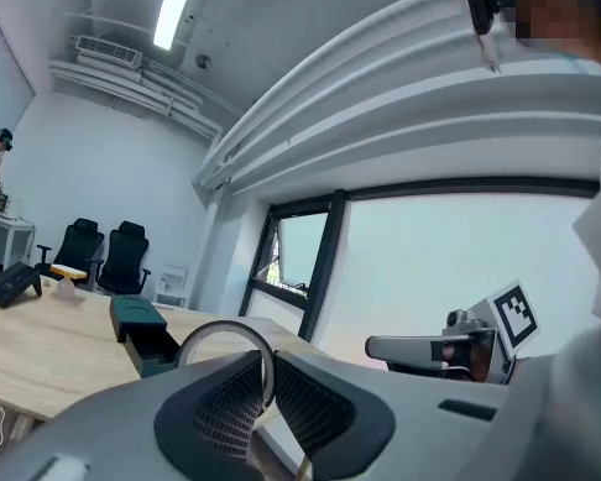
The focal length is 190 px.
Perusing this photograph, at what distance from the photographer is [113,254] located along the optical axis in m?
1.628

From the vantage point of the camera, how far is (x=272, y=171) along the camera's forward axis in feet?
6.046

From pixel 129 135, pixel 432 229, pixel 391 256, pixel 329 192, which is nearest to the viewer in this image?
pixel 432 229

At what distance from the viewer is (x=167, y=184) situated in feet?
7.425

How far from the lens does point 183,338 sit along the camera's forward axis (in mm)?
527

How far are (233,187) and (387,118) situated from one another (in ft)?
6.757

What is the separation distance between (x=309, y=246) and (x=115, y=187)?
2617mm

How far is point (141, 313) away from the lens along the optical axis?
445 millimetres

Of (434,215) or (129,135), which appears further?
(129,135)

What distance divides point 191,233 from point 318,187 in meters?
2.065

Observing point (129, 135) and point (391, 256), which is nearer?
point (391, 256)

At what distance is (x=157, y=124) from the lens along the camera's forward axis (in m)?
2.100

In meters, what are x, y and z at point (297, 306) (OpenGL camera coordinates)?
(-0.017, -0.520, -1.428)

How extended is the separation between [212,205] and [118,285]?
1546mm

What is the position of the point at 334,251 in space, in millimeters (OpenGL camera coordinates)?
(257, -82, -1411)

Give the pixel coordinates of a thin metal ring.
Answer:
(230, 339)

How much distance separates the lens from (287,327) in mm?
1490

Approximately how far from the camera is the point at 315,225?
5.918ft
